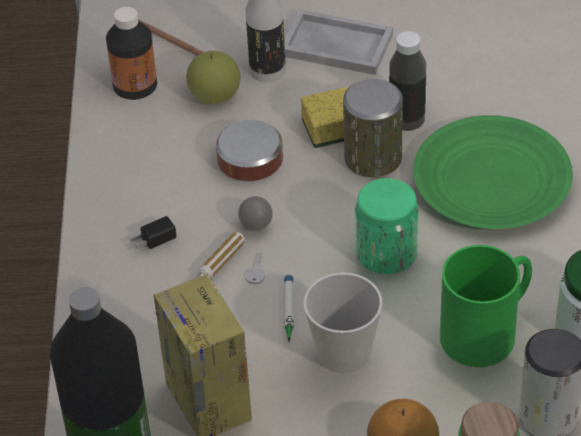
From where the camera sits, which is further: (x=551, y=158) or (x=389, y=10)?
(x=389, y=10)

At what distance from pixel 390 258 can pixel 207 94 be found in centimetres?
37.1

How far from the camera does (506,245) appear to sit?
87.59 inches

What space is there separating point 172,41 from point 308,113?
0.265 metres

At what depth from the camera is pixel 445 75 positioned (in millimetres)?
2436

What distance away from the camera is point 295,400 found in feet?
6.810

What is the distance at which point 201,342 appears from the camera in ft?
6.344

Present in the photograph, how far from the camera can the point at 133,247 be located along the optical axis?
2245 mm

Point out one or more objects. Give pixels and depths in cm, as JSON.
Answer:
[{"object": "tray", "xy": [337, 42], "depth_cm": 248.5}, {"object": "bottle", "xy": [131, 55], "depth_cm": 236.9}]

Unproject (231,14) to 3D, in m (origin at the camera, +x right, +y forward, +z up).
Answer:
(-0.082, 2.538, 0.285)

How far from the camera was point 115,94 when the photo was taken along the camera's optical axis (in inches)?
95.82

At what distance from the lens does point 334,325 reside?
2129 millimetres

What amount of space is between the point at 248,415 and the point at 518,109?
607 millimetres

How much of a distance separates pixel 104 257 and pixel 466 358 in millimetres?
468

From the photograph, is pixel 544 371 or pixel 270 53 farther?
pixel 270 53

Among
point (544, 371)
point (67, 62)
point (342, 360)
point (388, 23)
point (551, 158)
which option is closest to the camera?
point (544, 371)

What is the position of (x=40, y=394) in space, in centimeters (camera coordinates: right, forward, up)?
(-44.4, 322.6, -31.4)

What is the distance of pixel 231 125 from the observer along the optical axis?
7.661 ft
